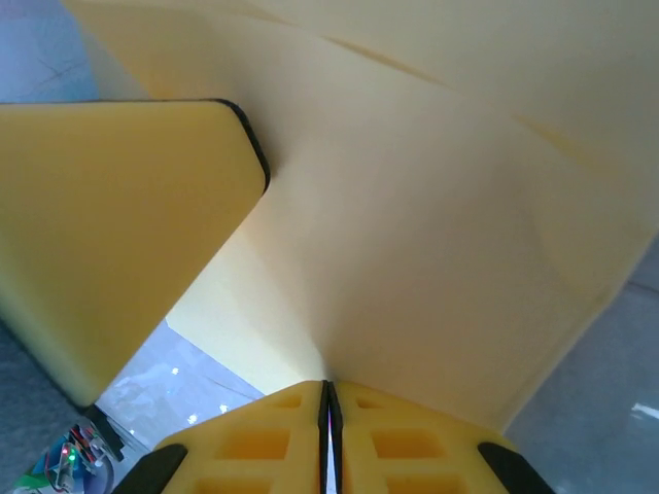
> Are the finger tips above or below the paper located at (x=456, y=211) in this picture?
below
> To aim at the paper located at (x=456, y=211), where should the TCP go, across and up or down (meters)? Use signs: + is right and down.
[+0.02, -0.05]
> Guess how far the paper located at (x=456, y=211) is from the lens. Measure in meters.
0.05
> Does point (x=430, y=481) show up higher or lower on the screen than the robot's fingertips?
lower
